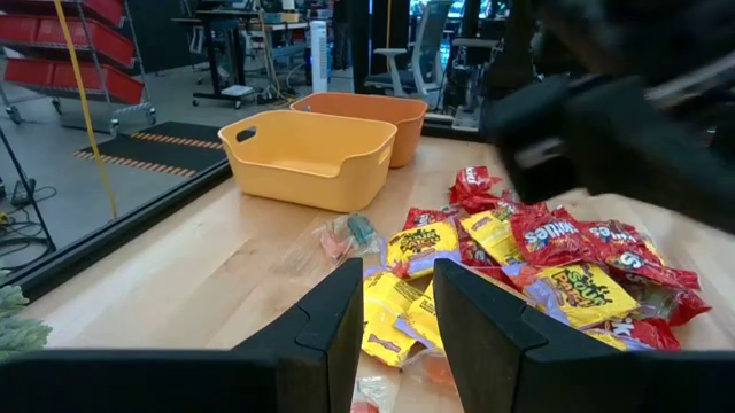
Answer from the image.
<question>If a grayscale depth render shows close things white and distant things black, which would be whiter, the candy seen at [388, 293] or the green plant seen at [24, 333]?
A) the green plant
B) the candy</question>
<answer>A</answer>
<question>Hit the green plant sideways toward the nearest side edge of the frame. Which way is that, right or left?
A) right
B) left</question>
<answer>B</answer>
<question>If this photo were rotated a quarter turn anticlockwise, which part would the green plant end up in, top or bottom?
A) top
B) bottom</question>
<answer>B</answer>
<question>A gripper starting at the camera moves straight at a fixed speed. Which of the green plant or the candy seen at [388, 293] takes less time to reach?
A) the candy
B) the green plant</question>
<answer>B</answer>
